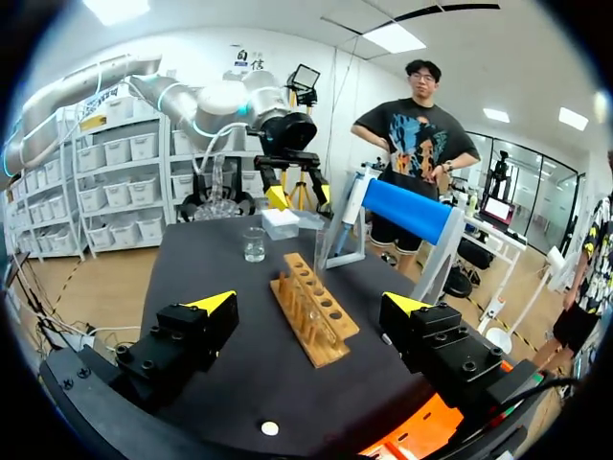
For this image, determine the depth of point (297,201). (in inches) 103.9 in
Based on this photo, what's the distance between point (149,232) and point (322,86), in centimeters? 274.5 cm
